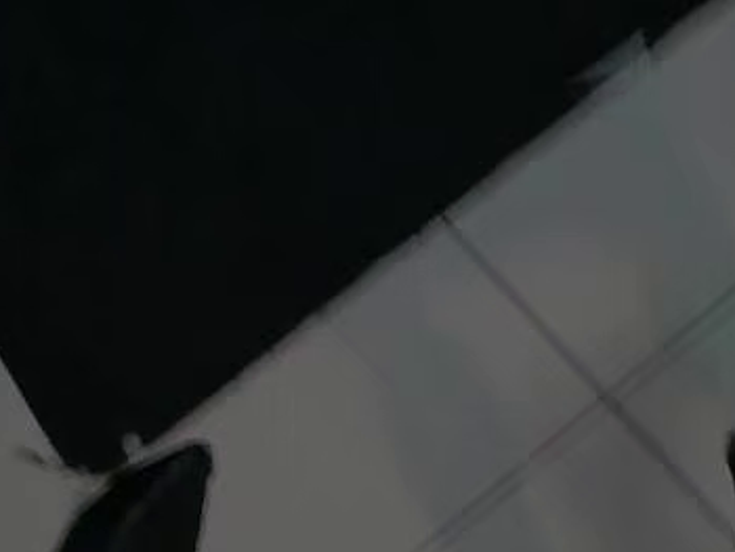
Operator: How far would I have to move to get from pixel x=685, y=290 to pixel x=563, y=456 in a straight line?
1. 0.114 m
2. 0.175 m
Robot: 2.
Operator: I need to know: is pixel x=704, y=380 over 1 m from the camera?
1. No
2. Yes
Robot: 1.
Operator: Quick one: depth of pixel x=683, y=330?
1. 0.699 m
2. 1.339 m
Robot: 1.
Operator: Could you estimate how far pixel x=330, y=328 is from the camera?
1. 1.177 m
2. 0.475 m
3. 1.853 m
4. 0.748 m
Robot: 4.
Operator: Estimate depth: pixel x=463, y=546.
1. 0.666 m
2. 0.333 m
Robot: 1.
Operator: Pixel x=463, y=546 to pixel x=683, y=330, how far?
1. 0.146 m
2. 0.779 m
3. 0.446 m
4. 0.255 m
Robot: 4.
